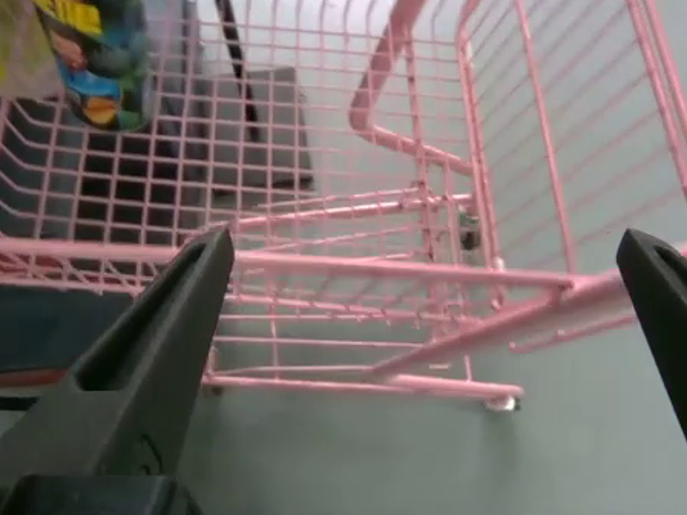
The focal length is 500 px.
Weighing the point at [186, 265] against the point at [31, 203] for camera distance, the nearer is the point at [186, 265].
Weighing the point at [28, 85] against the point at [210, 403] for camera distance, the nearer is the point at [28, 85].
Weighing the point at [641, 9] against the point at [589, 505] for camera distance, the nearer is the point at [641, 9].
